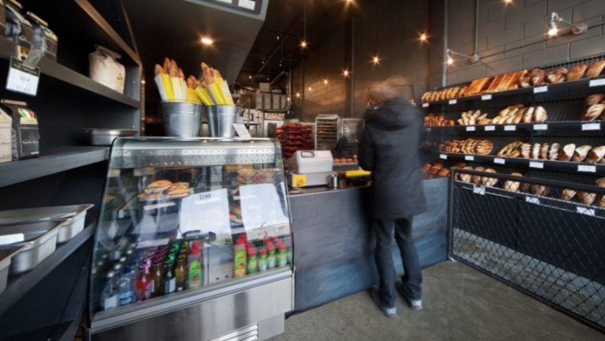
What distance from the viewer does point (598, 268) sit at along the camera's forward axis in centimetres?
244

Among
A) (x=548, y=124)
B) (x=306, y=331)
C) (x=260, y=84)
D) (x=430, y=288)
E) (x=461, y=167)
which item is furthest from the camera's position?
(x=260, y=84)

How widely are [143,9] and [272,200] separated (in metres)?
1.56

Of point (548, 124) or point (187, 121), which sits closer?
point (187, 121)

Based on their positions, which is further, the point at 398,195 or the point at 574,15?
the point at 574,15

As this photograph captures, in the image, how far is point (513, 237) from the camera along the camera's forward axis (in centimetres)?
313

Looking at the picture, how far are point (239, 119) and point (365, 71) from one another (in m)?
5.68

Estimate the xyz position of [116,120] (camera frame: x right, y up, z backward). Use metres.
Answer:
(-1.46, 0.39, -1.97)

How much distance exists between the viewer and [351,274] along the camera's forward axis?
2.20 meters

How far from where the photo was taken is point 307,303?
6.60ft

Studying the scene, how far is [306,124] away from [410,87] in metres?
3.48

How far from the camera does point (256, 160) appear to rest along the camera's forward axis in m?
1.43

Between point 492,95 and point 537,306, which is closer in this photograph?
point 537,306

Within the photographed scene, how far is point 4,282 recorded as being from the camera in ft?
1.99

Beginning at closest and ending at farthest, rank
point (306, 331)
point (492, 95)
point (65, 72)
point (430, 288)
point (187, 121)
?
point (65, 72)
point (187, 121)
point (306, 331)
point (430, 288)
point (492, 95)

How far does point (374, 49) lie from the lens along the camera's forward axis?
6223mm

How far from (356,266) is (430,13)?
4.88m

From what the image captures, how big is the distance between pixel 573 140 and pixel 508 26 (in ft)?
5.79

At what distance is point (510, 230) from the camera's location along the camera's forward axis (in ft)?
10.4

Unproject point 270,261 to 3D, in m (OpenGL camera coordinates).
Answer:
(-0.19, -0.53, -1.46)

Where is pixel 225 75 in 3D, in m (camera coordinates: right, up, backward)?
(-1.11, 1.37, -3.62)

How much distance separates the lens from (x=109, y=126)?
6.37 ft

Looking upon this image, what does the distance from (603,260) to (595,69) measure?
1.86m
